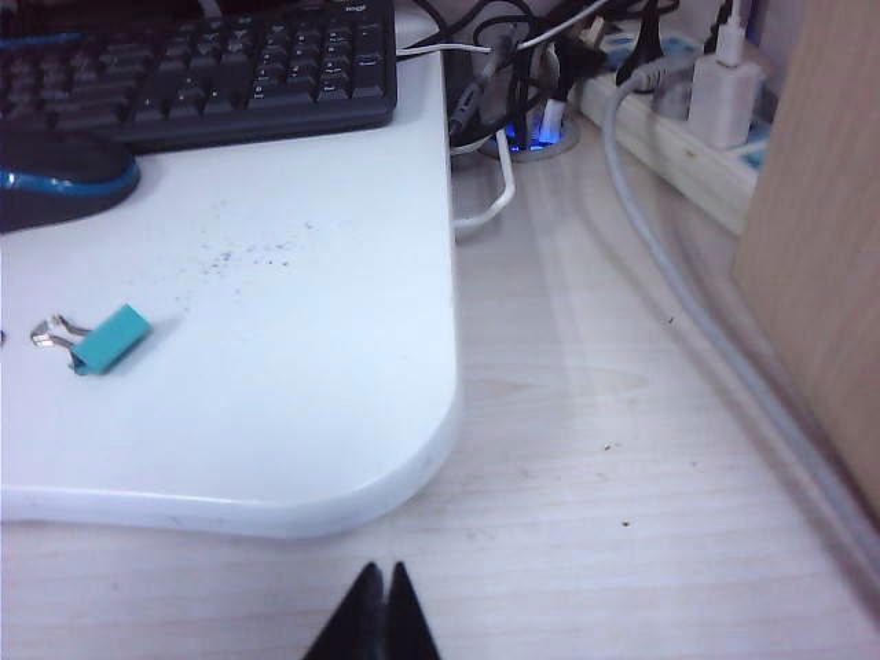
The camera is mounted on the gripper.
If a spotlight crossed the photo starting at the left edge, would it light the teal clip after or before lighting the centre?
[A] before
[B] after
A
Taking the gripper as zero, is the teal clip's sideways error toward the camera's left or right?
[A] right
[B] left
B
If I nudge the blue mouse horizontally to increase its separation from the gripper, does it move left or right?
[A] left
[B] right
A
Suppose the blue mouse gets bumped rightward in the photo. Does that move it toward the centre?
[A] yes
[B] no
A
